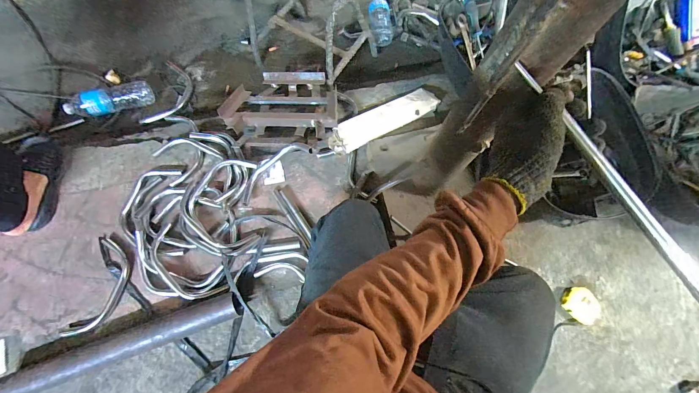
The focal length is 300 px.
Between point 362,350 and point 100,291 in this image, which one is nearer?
point 362,350

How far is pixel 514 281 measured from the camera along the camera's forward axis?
0.537 meters

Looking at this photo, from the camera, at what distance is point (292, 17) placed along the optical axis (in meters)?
1.114

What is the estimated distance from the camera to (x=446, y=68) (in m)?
0.929

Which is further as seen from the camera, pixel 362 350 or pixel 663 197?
pixel 663 197

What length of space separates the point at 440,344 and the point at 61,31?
1574 mm

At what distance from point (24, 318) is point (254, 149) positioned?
0.683m

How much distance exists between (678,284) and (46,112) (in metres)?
1.923

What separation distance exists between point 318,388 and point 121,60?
4.601 ft

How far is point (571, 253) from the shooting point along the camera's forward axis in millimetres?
765

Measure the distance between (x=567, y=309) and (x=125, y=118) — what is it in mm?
1424

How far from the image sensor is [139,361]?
2.220ft

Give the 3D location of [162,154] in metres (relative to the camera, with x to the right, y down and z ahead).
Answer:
(-0.513, -0.116, 0.825)

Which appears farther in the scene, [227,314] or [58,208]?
[58,208]

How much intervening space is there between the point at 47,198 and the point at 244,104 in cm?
55.9

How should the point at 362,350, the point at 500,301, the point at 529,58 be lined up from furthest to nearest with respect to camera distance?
1. the point at 500,301
2. the point at 529,58
3. the point at 362,350

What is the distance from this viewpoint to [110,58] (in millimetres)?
1121

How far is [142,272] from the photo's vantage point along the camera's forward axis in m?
0.729

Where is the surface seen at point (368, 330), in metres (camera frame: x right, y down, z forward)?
(0.016, 0.117, 0.262)

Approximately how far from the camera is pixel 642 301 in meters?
0.743

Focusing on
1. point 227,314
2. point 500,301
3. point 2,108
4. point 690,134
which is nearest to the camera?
point 500,301

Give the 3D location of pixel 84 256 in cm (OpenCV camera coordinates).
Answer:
(-67.4, 15.2, 76.4)

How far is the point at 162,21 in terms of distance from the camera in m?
1.163
